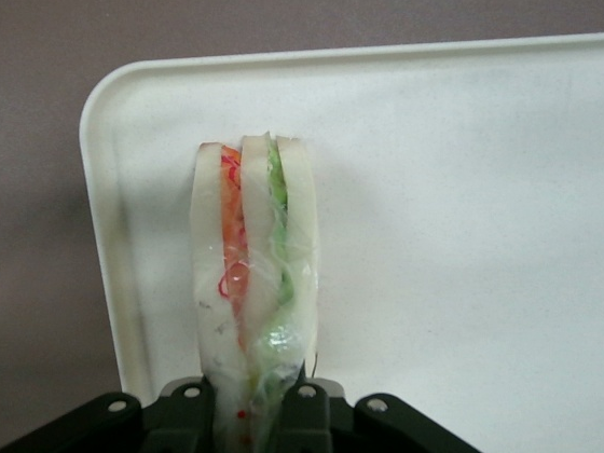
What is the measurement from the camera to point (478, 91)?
20.2cm

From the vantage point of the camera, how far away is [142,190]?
201 mm

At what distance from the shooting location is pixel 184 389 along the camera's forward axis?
11.8 centimetres

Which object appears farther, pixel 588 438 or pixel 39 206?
pixel 588 438

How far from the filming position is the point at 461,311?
0.732 ft

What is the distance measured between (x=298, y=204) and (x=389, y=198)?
79 mm

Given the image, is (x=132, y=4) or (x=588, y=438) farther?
(x=588, y=438)

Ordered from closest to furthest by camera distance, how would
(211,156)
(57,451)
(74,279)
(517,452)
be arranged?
(57,451)
(211,156)
(74,279)
(517,452)

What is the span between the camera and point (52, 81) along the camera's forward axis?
0.632 ft

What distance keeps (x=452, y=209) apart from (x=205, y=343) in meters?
0.14

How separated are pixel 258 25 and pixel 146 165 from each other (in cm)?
8.4

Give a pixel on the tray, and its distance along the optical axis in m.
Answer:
[484, 231], 0.215 m

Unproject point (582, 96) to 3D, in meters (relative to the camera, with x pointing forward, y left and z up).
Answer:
(0.205, -0.137, 0.063)

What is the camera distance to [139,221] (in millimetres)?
204

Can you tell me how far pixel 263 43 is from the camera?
7.65 inches

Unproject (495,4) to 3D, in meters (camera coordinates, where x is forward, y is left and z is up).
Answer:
(0.196, -0.090, 0.104)

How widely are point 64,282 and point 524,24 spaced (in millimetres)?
260

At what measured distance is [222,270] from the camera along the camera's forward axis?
0.13m
